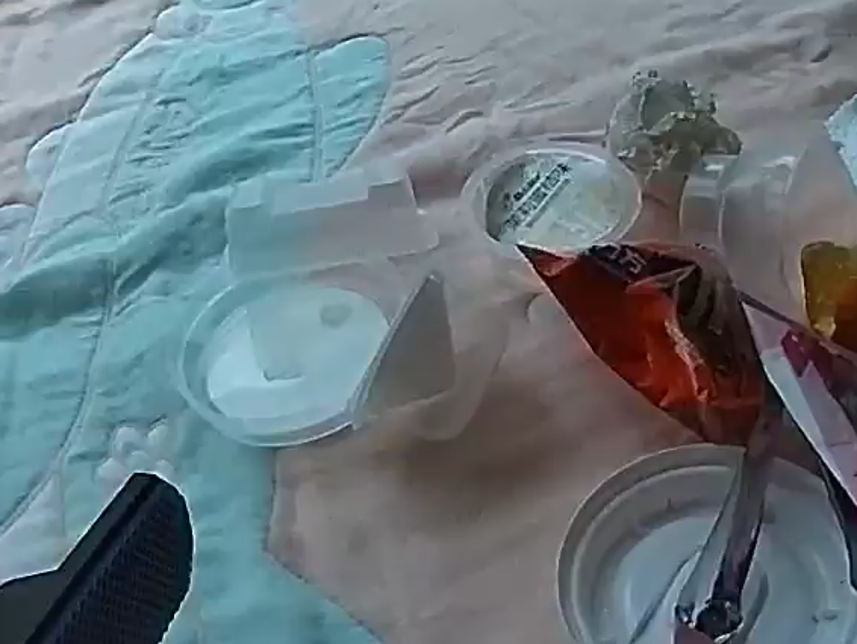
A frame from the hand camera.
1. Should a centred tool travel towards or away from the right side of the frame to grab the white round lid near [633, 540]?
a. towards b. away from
a. towards
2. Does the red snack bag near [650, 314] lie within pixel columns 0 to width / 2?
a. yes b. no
b. no
